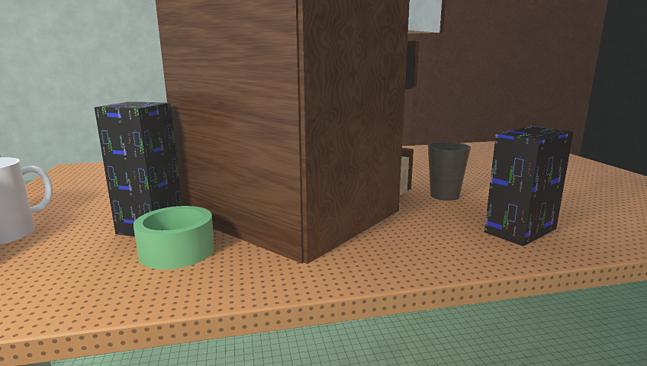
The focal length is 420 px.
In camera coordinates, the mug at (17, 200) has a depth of 60.5 centimeters.
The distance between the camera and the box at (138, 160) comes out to 57.4 centimeters.
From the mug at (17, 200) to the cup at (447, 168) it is 67.4 centimeters.
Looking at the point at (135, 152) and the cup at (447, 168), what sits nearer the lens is the point at (135, 152).
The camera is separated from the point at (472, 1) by 157.5 centimeters.
